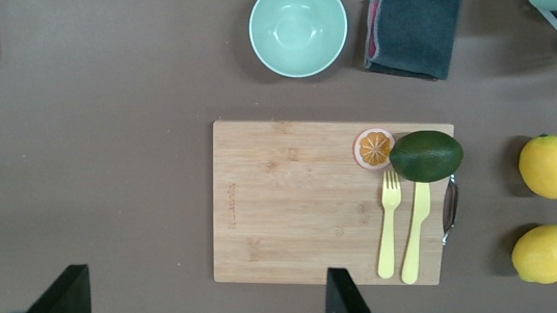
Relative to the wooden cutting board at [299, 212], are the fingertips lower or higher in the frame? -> lower
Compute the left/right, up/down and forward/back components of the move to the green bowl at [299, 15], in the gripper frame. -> 9.5 cm to the right, 16.8 cm up and 38.6 cm forward
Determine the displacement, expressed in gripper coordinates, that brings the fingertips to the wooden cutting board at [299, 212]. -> 10.1 cm to the right, 10.3 cm down and 39.7 cm forward
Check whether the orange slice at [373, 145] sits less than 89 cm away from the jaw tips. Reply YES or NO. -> YES
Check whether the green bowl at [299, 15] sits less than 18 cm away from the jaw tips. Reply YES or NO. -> NO
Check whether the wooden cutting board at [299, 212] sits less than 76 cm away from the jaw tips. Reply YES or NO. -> YES
